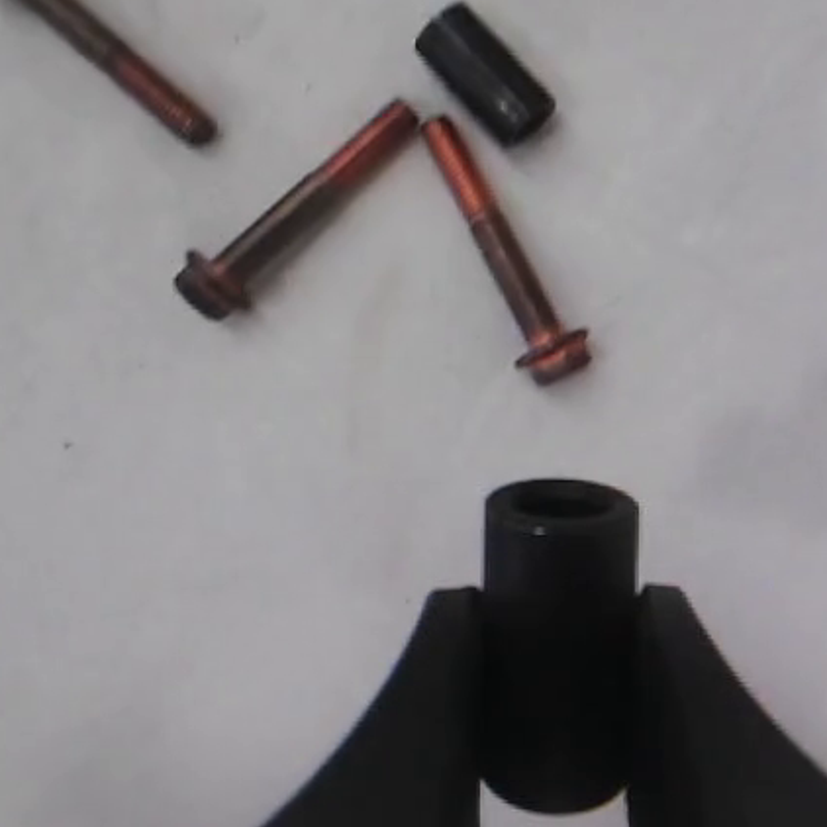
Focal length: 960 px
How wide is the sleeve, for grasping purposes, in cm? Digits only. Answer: 1.7
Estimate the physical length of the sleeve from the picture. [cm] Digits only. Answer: 3.9
